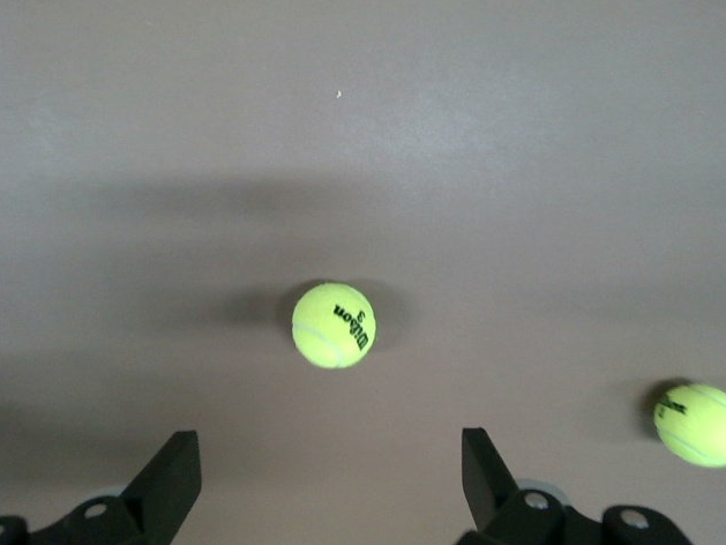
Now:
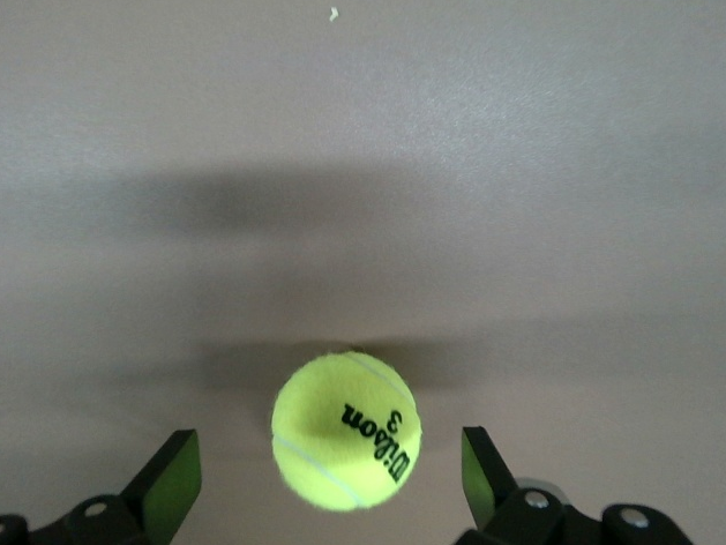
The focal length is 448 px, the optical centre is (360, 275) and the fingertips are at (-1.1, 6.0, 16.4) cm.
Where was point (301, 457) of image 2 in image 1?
[310, 331]
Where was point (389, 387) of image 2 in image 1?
[359, 300]
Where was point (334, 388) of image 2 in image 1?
[329, 297]
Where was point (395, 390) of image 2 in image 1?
[362, 302]
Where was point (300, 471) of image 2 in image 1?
[308, 338]
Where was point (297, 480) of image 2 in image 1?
[306, 345]
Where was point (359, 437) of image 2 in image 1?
[342, 320]
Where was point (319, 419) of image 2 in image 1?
[320, 311]
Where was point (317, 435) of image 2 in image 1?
[319, 319]
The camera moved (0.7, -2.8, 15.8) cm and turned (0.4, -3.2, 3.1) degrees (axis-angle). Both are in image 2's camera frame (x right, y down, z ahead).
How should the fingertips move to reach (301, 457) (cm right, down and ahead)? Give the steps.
Match in image 1: (310, 331)
Lens distortion: small
Corrected for the turn = (310, 331) rotated by (-0.4, 3.2, -3.1) degrees = (338, 336)
Disparity in y = 336 - 457 = -121 px
Pixels from centre = 336 - 275 = 61 px
Depth = (focal length × move down - pixels from centre × move ahead) / disparity = (448 × (-2.8) - 61 × 15.8) / (-121) = (-1254.4 - 963.8) / (-121) = -2218.2 / (-121) = 18.3 cm
Right of the camera = (x - centre x) × depth / focal length = (301 - 360) × 18.3 / 448 = -2.4 cm
Down from the camera = (y - centre y) × depth / focal length = (457 - 275) × 18.3 / 448 = 7.4 cm
From the fingertips = (right, down, depth) - fingertips = (-2.4, 7.4, 18.3) - (-1.1, 6.0, 16.4) = (-1.3, 1.4, 1.9) cm
Between the fingers? no
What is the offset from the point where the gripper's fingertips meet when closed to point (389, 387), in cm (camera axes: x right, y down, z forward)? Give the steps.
Match in image 1: (359, 300)
Lens distortion: small
Corrected for the turn = (359, 300) rotated by (-0.4, 3.2, -3.1) degrees = (385, 303)
Disparity in y = 303 - 387 = -84 px
Pixels from centre = 303 - 275 = 28 px
Depth = (focal length × move down - pixels from centre × move ahead) / disparity = (448 × (-2.8) - 28 × 15.8) / (-84) = (-1254.4 - 442.4) / (-84) = -1696.8 / (-84) = 20.2 cm
Right of the camera = (x - centre x) × depth / focal length = (389 - 360) × 20.2 / 448 = 1.3 cm
Down from the camera = (y - centre y) × depth / focal length = (387 - 275) × 20.2 / 448 = 5.0 cm
From the fingertips = (right, down, depth) - fingertips = (1.3, 5.0, 20.2) - (-1.1, 6.0, 16.4) = (2.4, -1.0, 3.8) cm
Between the fingers? no
